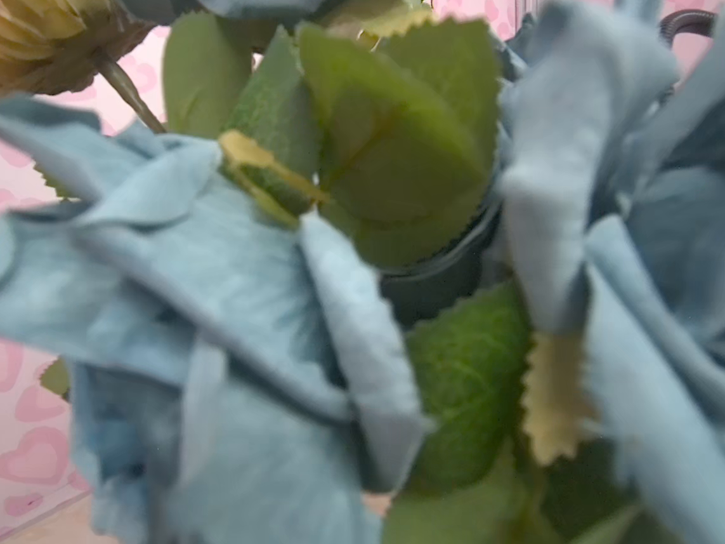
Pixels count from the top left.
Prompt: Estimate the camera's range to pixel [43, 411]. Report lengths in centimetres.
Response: 49.4 cm.

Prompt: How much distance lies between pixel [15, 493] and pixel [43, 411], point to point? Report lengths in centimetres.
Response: 10.0 cm.

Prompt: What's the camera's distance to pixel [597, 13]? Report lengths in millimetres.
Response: 45 mm.

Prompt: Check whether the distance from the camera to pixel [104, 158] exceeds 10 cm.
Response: No.

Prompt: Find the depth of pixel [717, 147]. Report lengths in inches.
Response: 2.2 in.

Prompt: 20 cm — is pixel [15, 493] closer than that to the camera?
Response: No.

